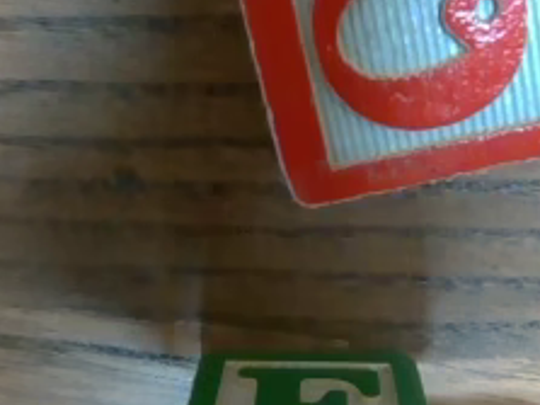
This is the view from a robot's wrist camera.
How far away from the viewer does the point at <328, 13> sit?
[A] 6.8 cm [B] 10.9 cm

A

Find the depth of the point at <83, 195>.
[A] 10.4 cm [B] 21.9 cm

A

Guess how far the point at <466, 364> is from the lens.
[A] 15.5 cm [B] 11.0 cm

B

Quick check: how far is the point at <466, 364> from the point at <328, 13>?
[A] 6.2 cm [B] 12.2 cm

A

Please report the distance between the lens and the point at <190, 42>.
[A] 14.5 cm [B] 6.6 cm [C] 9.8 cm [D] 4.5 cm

C

